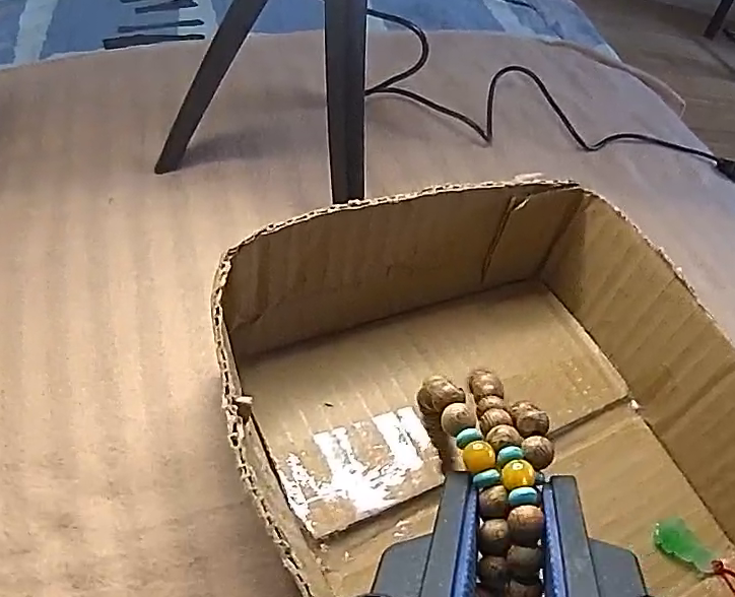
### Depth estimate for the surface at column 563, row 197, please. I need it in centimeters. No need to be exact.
26 centimetres

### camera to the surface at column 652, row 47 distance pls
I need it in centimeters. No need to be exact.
144 centimetres

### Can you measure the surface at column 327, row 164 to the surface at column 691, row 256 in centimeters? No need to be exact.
23 centimetres

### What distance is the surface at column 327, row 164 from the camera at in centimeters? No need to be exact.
35 centimetres

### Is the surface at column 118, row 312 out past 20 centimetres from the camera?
yes

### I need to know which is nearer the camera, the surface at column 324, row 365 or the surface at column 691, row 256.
the surface at column 324, row 365

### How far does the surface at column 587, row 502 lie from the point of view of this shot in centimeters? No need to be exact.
22 centimetres

